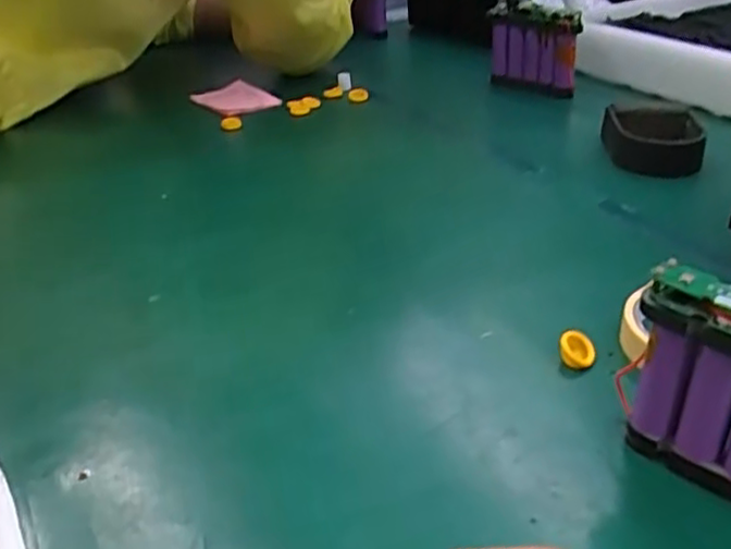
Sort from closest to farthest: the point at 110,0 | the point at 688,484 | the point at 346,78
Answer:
the point at 688,484
the point at 110,0
the point at 346,78

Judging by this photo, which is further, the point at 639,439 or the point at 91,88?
the point at 91,88

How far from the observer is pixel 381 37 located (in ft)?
3.633

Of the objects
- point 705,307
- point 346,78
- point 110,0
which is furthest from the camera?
point 346,78

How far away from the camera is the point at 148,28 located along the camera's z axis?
861 mm

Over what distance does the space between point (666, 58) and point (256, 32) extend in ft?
1.519

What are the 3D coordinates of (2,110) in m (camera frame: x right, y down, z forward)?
(-0.373, -0.168, 0.750)

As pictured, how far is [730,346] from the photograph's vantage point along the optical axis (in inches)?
11.64

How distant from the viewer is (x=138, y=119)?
83.8 centimetres

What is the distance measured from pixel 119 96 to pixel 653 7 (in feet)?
2.297

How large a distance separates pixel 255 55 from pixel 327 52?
0.089 m

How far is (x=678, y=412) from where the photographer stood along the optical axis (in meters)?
0.329

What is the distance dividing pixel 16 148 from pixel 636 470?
0.698 metres

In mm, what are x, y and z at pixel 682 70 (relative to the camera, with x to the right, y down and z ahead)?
(357, -230, 822)

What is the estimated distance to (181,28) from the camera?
1157mm

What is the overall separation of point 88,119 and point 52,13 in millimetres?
115

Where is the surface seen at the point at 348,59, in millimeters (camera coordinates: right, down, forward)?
(-22, -280, 950)

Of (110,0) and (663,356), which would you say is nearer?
(663,356)

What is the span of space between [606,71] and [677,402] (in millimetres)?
606

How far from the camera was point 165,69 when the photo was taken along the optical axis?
938 mm

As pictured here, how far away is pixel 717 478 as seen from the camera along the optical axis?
324mm

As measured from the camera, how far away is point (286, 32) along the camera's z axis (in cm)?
82.3

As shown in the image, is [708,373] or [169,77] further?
[169,77]
